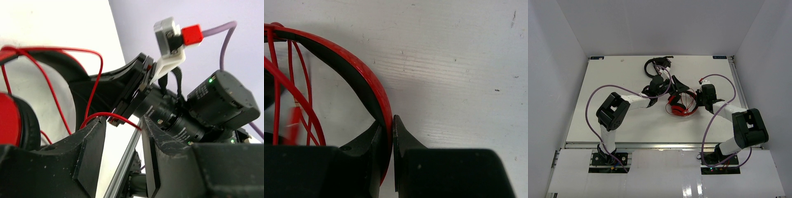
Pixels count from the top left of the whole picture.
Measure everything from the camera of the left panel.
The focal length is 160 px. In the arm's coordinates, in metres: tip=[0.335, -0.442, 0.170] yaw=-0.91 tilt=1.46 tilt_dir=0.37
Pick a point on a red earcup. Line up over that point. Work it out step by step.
Red earcup: pixel (8, 119)
Where the gripper would land: (122, 118)
Offset right in the image ~ -0.057 m
Offset up in the image ~ -0.009 m
Image right, in the arm's axes = (cos(yaw), sin(yaw)) = (cos(-0.91), sin(-0.91)) = (0.614, -0.790)
Image up, in the arm's axes = (-sin(yaw), cos(yaw)) = (0.790, 0.614)
Move = offset right * image right + offset up * image up = -0.057 * (0.614, -0.790) + (-0.009) * (0.790, 0.614) = (-0.042, 0.040) m
Goal = tip + move = (0.335, -0.442) + (-0.042, 0.040) = (0.293, -0.402) m
Distance to move = sqrt((-0.042)**2 + 0.040**2) = 0.058 m
Lined up already (within 0.02 m)? 0.058 >= 0.02, so no
